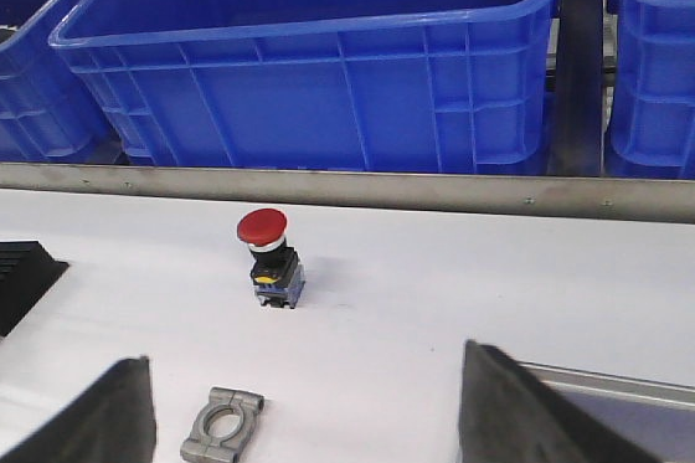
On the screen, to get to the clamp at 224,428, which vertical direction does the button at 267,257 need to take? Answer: Down.
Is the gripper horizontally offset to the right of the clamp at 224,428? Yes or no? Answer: Yes.
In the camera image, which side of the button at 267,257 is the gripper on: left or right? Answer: Right.
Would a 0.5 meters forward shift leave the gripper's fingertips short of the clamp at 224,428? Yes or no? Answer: No.
